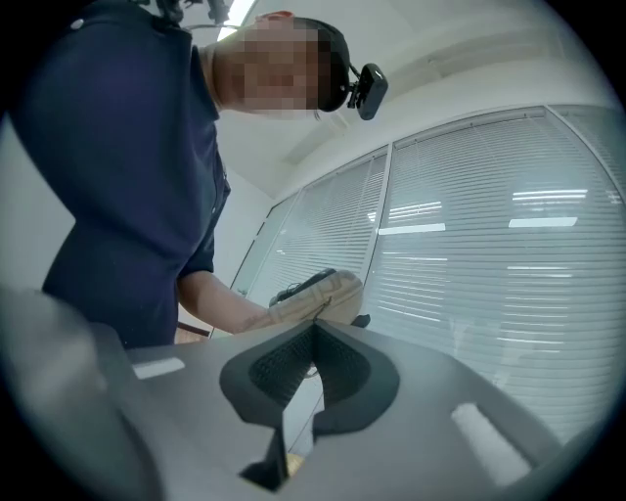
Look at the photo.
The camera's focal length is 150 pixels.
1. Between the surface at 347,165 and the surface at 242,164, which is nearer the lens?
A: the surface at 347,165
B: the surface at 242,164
A: the surface at 347,165
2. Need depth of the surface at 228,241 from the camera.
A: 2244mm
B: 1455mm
A: 2244mm
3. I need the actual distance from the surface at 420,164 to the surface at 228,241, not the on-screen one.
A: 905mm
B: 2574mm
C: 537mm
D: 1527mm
B: 2574mm
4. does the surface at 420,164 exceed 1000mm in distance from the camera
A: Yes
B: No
B: No
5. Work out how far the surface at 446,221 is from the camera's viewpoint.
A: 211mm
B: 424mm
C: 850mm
B: 424mm
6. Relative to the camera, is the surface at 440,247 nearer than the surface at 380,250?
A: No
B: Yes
B: Yes
